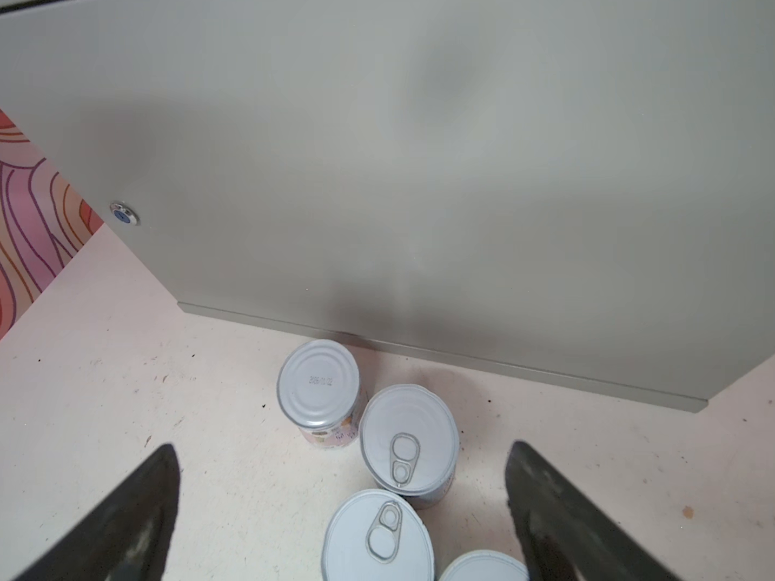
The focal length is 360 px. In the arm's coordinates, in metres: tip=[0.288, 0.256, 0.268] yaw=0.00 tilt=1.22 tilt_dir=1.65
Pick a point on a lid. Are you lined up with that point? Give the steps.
Lid: pixel (377, 546)
Spot straight below the gripper: (400, 550)
Offset right in the image ≈ -0.015 m
Offset up in the image ≈ 0.002 m
Image right, in the arm's axes = (cos(yaw), sin(yaw)) = (cos(0.00), sin(0.00)) = (1.000, 0.000)
Image up, in the arm's axes = (-sin(yaw), cos(yaw)) = (0.000, 1.000)
Move = offset right · image right + offset up · image up = -0.015 · (1.000, 0.000) + 0.002 · (0.000, 1.000) = (-0.015, 0.002) m
Target = tip + move = (0.288, 0.256) + (-0.015, 0.002) = (0.273, 0.258) m
Length of the move = √((-0.015)² + 0.002²) = 0.015 m
Lined up (within 0.02 m)? 0.015 < 0.02, so yes
